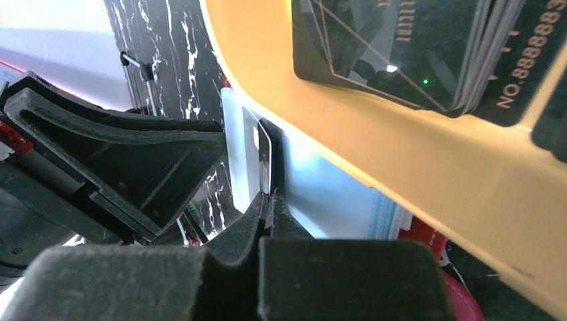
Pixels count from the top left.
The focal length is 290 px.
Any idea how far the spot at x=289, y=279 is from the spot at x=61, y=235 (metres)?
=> 0.172 metres.
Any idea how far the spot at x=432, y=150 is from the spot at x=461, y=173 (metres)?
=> 0.009 metres.
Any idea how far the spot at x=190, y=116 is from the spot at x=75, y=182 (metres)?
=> 0.159 metres.
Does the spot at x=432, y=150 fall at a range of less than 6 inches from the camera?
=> Yes.
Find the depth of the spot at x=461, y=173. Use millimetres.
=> 61 millimetres.
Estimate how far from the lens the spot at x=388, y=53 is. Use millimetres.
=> 69 millimetres.
